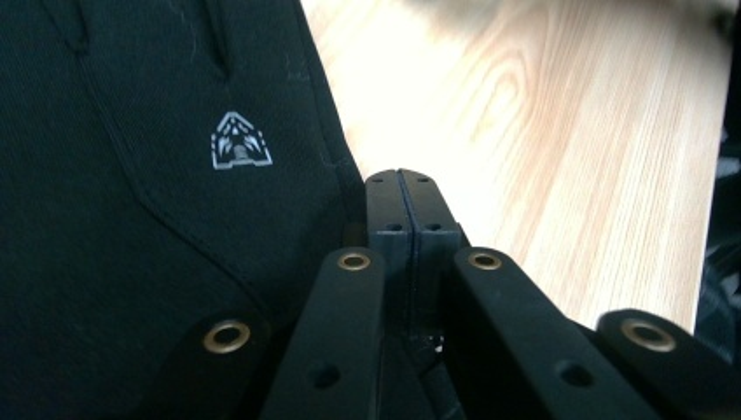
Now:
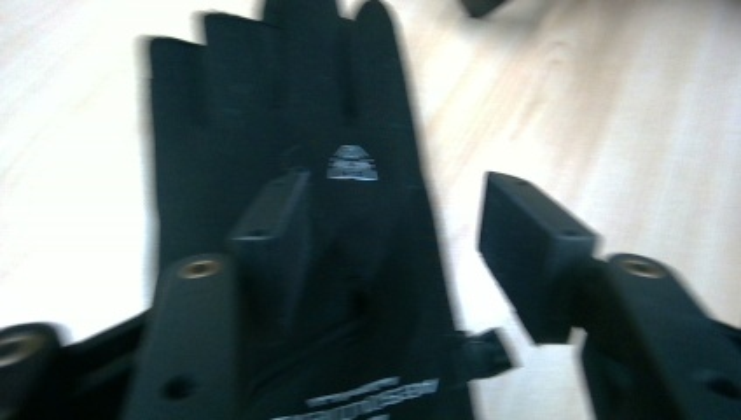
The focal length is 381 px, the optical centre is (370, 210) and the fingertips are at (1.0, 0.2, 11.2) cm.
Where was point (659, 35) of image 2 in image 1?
[613, 61]
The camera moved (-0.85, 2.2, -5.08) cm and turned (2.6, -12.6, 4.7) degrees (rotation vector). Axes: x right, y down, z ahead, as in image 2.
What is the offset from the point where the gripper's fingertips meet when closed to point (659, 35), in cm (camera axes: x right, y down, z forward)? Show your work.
In image 1: (613, 61)
Lens distortion: small
Corrected for the turn = (613, 61) rotated by (-2.6, 12.6, -4.7) degrees = (730, 29)
Shift in x = 730 - 659 = 71 px
Pixels from centre = 730 - 370 = 360 px
Depth = (focal length × move right - pixels from centre × move ahead) / shift = (381 × (-0.85) - 360 × (-5.08)) / 71 = (-323.85 - (-1828.8)) / 71 = 1504.95 / 71 = 21.2 cm
Right of the camera ≈ 16.3 cm
Down from the camera ≈ -9.9 cm
From the fingertips = (right, down, depth) - fingertips = (16.3, -9.9, 21.2) - (1.0, 0.2, 11.2) = (15.3, -10.1, 10.0) cm
Between the fingers? no
